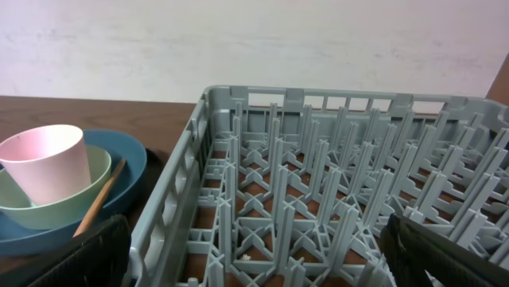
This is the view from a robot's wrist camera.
From the fingertips, the distance to the dark blue plate at x=24, y=241 comes to 24.4 centimeters.
